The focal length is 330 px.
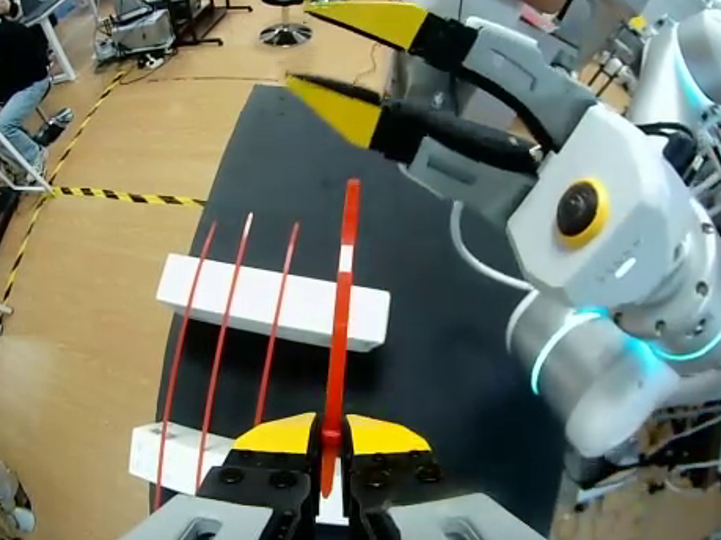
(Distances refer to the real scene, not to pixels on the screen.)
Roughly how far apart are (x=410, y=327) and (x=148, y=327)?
111.9 cm

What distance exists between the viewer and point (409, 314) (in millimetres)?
504

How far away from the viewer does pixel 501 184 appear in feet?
0.486

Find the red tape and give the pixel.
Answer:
(341, 299)

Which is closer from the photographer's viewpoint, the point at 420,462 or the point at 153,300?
the point at 420,462

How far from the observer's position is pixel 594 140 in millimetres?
102

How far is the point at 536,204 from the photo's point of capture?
13.5 centimetres

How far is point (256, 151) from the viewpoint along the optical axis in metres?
0.571

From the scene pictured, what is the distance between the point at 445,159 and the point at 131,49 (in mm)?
2679

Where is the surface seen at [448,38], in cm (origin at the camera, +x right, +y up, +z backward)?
(3.7, 9.2, -10.6)

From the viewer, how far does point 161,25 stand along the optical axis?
1494 mm

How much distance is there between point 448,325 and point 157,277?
119.8 cm

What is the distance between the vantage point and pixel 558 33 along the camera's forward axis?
1.106 meters

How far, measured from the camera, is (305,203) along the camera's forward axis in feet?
1.791

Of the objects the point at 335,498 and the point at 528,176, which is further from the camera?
the point at 335,498

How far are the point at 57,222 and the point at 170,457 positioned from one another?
67.38 inches

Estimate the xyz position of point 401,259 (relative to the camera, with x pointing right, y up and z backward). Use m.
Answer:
(0.066, 0.016, -0.535)

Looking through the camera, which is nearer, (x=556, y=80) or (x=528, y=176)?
(x=556, y=80)
